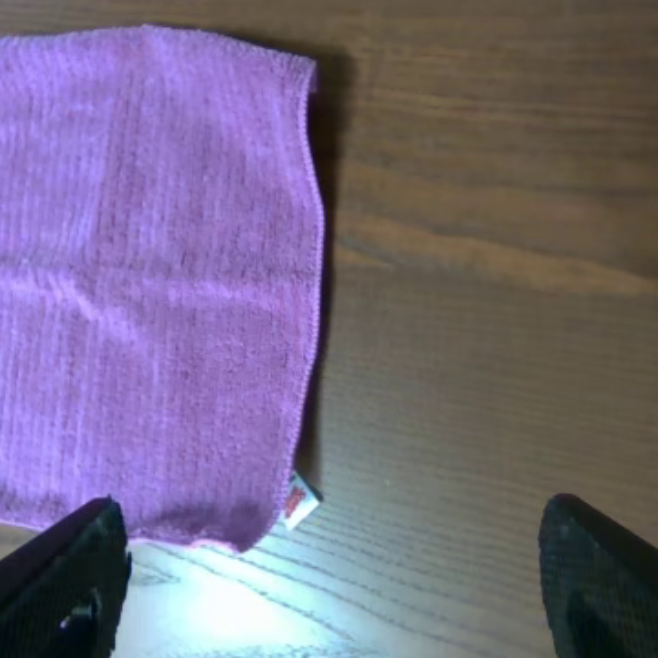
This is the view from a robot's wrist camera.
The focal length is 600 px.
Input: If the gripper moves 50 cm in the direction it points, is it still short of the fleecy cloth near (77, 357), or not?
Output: No.
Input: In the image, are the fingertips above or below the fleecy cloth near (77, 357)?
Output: The fingertips appear below the fleecy cloth near (77, 357) in the image.
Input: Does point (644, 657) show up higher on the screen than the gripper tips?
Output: No.
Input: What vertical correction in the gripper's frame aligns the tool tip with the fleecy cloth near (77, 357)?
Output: The gripper should go 8 cm down.
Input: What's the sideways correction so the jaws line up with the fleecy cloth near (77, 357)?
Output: Close to 14 cm to the left.
